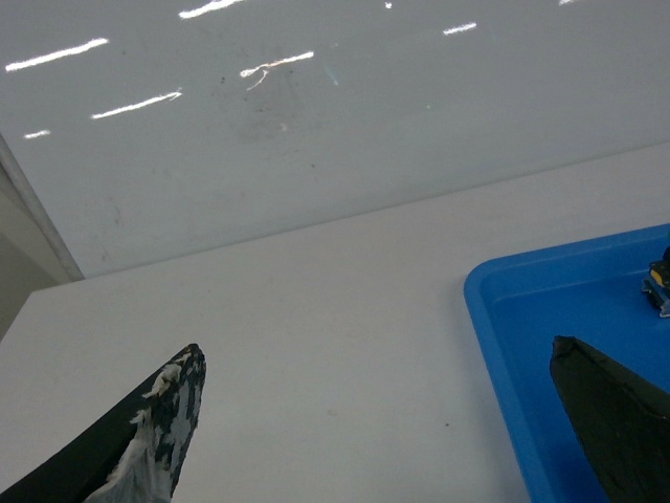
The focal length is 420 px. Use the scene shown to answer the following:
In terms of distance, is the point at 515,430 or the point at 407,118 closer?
the point at 515,430

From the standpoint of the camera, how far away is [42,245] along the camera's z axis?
22.31 inches

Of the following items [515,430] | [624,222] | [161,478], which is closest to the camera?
[161,478]

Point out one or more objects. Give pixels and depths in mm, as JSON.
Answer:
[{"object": "blue tray", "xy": [503, 315], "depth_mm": 362}]

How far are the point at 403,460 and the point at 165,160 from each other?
420 millimetres

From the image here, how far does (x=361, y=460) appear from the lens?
0.314m

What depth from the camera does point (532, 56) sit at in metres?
0.449

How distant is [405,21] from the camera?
1.420 feet

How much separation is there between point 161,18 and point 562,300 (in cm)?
47.4

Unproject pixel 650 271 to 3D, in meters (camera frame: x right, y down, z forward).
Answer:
(0.232, 0.004, 0.316)

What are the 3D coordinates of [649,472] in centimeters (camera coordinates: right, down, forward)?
(5.5, 3.7, 7.6)

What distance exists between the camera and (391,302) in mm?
409

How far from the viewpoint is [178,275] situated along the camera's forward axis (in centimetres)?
52.4

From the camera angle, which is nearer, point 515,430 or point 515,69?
point 515,430

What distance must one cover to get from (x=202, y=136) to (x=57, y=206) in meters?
0.214

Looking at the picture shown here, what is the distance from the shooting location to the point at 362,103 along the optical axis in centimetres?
47.5

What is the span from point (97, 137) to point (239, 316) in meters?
0.273

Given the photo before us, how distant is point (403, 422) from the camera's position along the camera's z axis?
325 mm
